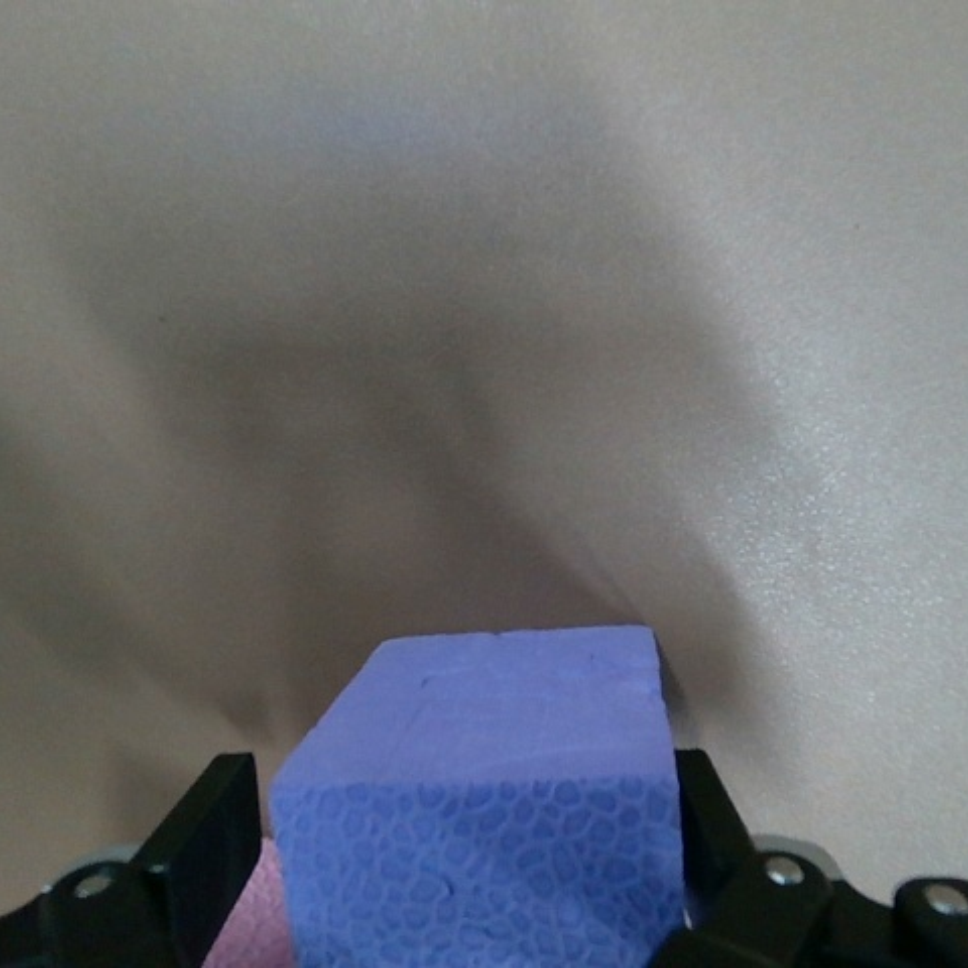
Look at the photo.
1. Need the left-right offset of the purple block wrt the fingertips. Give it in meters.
right by 0.005 m
